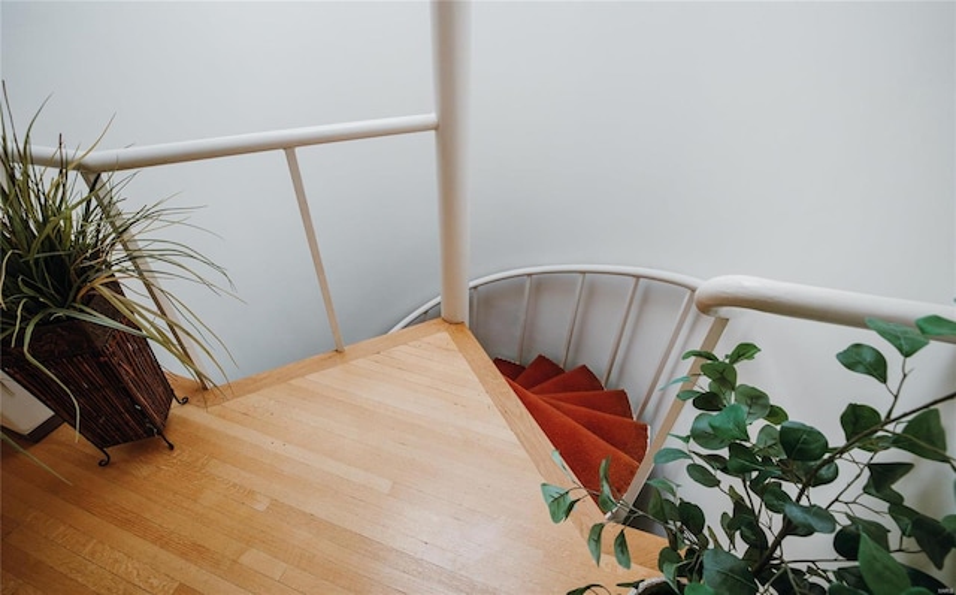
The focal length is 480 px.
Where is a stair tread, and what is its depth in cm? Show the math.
Position in the image: (578, 444)
Endpoints: (508, 381), (628, 486)
Span in pixels = √((628 - 508)² + (486 - 381)²) = 159 px
Actual span ≈ 50.0 cm
Depth = focal length × actual span / span in pixels = 480 × 50.0 / 159 = 150.9 cm
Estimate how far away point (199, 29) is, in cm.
143.2
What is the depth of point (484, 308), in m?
2.224
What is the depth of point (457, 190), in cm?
118.2
